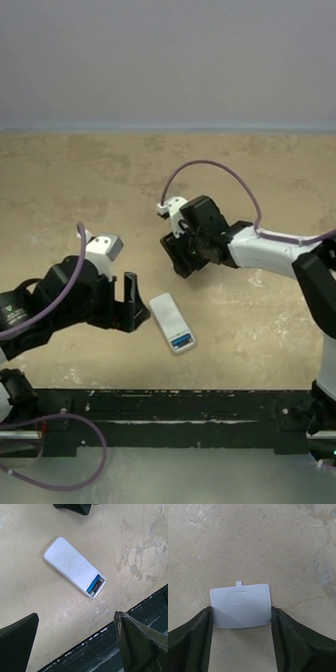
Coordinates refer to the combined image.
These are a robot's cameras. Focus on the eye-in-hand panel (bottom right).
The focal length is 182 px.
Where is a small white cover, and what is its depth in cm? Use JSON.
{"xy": [241, 606], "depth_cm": 14.9}
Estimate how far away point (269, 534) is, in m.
0.144
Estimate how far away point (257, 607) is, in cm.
14.9
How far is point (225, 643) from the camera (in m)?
0.161
